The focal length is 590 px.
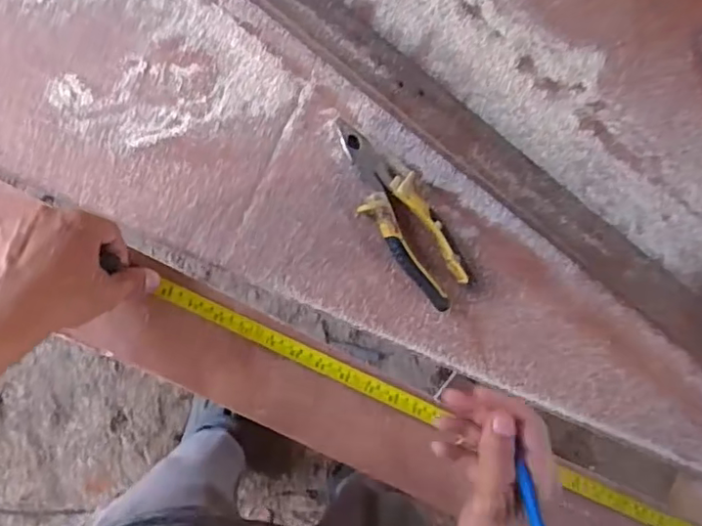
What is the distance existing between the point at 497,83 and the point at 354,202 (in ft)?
0.635

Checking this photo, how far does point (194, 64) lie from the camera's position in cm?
54.3

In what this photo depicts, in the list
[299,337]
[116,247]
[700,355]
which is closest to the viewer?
[116,247]

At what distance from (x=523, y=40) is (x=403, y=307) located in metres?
0.301

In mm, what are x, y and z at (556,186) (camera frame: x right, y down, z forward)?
(210, -78, 597)

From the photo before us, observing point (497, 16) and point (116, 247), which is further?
point (497, 16)

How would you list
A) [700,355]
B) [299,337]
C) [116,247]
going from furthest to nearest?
[700,355]
[299,337]
[116,247]

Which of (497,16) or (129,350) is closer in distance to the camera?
(129,350)

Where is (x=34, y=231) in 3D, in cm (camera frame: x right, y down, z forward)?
(-22.8, -2.3, 42.1)

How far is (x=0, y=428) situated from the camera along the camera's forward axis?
117.6cm

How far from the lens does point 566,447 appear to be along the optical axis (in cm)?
161.9

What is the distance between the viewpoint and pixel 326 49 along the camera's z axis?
0.556 metres

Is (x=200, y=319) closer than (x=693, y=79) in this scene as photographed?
Yes

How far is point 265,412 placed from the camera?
1.746 feet

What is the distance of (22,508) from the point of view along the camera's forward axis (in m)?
1.193

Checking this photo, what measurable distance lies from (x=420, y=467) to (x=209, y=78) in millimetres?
416

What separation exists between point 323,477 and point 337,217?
3.061 feet

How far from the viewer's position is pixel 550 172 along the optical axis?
1.976ft

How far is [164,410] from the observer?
124.5 centimetres

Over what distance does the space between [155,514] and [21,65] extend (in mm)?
407

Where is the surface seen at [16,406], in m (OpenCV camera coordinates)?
(-0.676, 0.289, 1.182)

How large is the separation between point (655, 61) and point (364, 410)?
0.482 meters

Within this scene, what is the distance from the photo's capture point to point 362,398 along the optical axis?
0.548 metres
